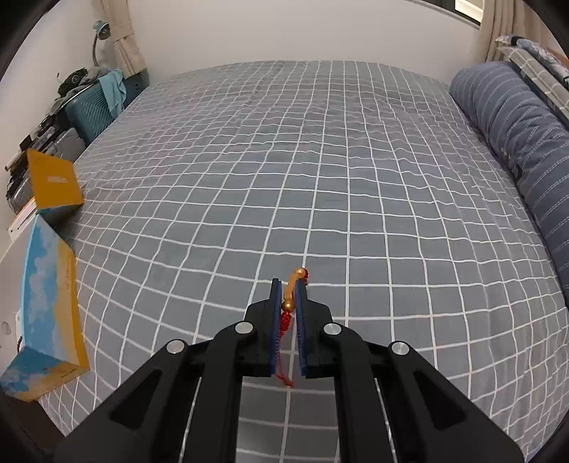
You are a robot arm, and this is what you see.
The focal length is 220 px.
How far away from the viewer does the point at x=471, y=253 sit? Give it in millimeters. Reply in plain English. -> The point at x=471, y=253 has a depth from the camera of 235 mm.
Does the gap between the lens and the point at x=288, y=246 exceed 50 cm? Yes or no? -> No
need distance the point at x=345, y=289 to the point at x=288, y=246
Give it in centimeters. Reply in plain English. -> Measured in 3D, the distance from the point at x=345, y=289 to the point at x=288, y=246 is 8.6 cm.
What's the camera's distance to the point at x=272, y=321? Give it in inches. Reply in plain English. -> The estimated depth of the point at x=272, y=321 from the camera is 3.3 in.
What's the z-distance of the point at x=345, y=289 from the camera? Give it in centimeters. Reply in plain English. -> In camera coordinates, the point at x=345, y=289 has a depth of 22.3 cm.
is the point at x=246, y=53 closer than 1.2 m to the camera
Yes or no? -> Yes
